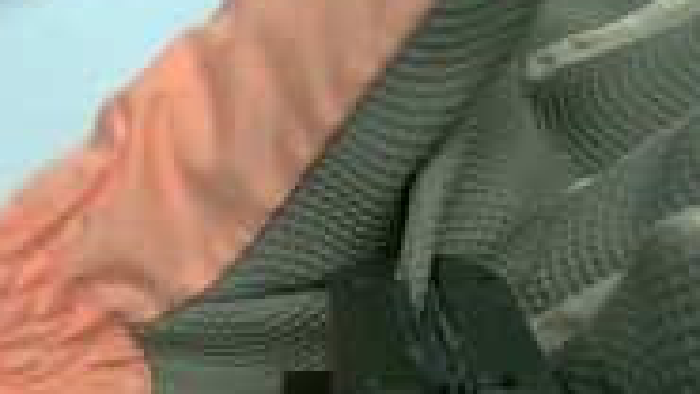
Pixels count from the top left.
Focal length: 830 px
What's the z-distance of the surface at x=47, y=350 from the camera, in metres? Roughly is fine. 0.16 metres
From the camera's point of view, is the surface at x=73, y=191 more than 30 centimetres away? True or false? False
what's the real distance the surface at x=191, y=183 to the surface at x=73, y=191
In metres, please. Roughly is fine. 0.03 metres
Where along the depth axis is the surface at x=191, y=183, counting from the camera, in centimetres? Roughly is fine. 14 centimetres
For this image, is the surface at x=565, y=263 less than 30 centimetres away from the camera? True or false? True
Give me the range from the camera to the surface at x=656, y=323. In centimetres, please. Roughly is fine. 8 centimetres
